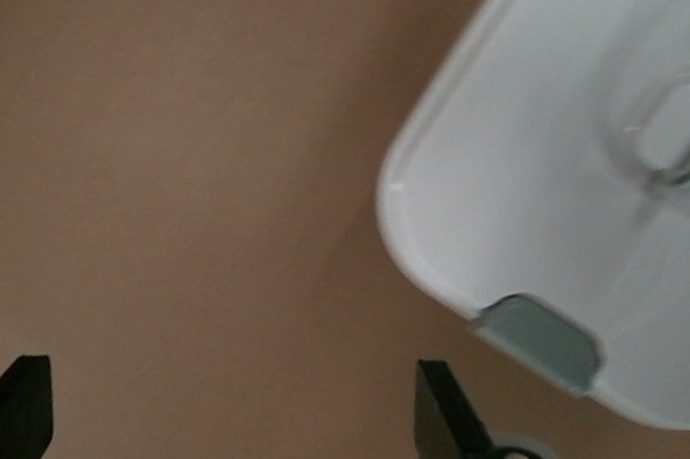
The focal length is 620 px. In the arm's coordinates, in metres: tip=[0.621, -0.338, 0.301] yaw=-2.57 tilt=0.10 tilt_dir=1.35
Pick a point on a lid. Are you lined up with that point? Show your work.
Lid: at (557, 135)
Going straight down, the gripper lands at: (279, 204)
Error right in the picture ≈ 0.138 m
Error up in the picture ≈ 0.039 m
Picture right, in the arm's axes = (cos(yaw), sin(yaw)) = (cos(-2.57), sin(-2.57)) = (-0.841, -0.541)
Picture up, in the arm's axes = (-sin(yaw), cos(yaw)) = (0.541, -0.841)
Move = error right × picture right + error up × picture up = 0.138 × (-0.841, -0.541) + 0.039 × (0.541, -0.841) = (-0.095, -0.107) m
Goal = tip + move = (0.621, -0.338) + (-0.095, -0.107) = (0.526, -0.445) m
Length of the move = √((-0.095)² + (-0.107)²) = 0.143 m
Lined up (within 0.02 m)? 0.143 ≥ 0.02, so no
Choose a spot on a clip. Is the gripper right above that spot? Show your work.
Clip: at (541, 337)
Going straight down, the gripper lands at: (279, 204)
Error right in the picture ≈ 0.134 m
Error up in the picture ≈ -0.065 m
Picture right, in the arm's axes = (cos(yaw), sin(yaw)) = (cos(-2.57), sin(-2.57)) = (-0.841, -0.541)
Picture up, in the arm's axes = (-sin(yaw), cos(yaw)) = (0.541, -0.841)
Move = error right × picture right + error up × picture up = 0.134 × (-0.841, -0.541) + (-0.065) × (0.541, -0.841) = (-0.148, -0.018) m
Goal = tip + move = (0.621, -0.338) + (-0.148, -0.018) = (0.473, -0.356) m
Length of the move = √((-0.148)² + (-0.018)²) = 0.149 m
Lined up (within 0.02 m)? 0.149 ≥ 0.02, so no
